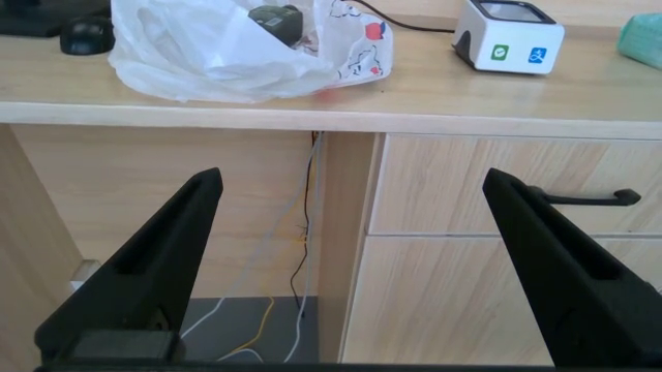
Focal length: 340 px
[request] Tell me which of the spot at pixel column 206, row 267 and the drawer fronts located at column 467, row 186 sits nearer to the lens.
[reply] The drawer fronts located at column 467, row 186.
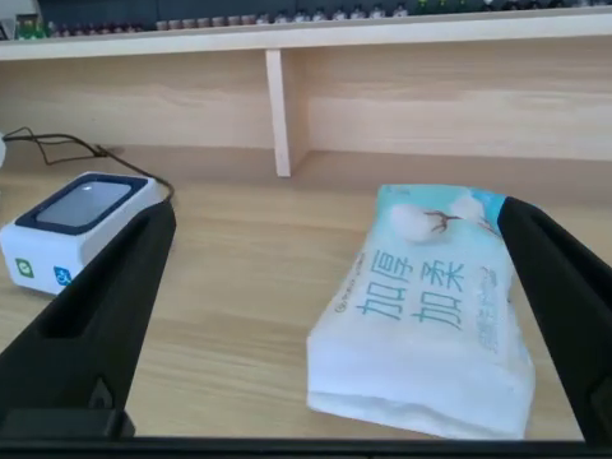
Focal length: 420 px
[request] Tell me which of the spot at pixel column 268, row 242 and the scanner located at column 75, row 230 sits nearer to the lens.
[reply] The scanner located at column 75, row 230.
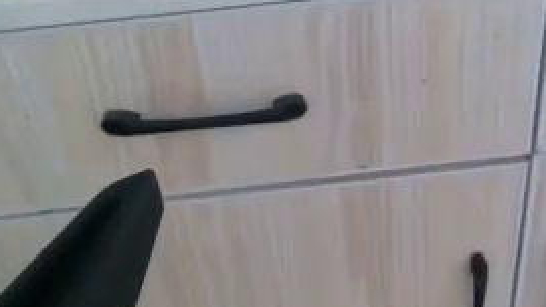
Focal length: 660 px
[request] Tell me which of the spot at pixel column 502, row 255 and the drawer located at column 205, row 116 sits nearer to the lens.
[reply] The drawer located at column 205, row 116.
